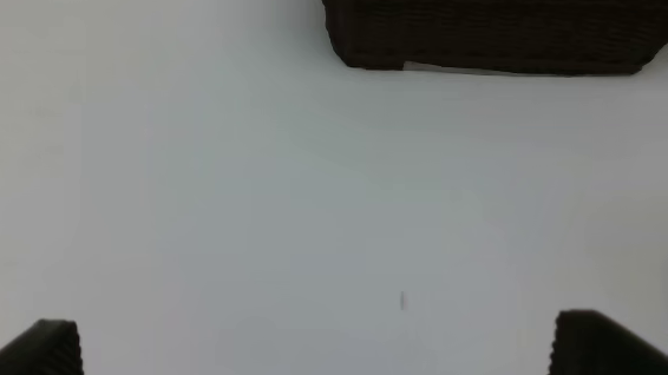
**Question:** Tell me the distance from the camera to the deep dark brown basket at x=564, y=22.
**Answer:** 19.1 inches

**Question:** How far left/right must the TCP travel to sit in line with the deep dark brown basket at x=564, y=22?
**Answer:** 7.1 inches right

